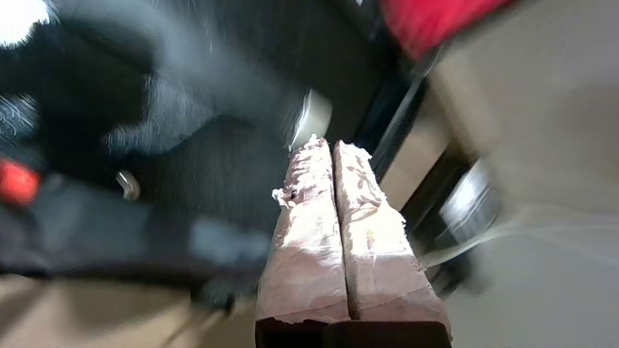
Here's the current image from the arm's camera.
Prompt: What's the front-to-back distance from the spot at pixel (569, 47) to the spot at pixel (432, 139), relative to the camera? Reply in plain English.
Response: by 0.226 metres

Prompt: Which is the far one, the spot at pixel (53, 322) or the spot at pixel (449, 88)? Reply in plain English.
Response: I'd go with the spot at pixel (449, 88).

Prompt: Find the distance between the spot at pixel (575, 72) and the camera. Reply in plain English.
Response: It's roughly 0.336 metres from the lens.

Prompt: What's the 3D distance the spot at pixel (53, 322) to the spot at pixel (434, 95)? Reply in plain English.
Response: About 0.513 metres apart.

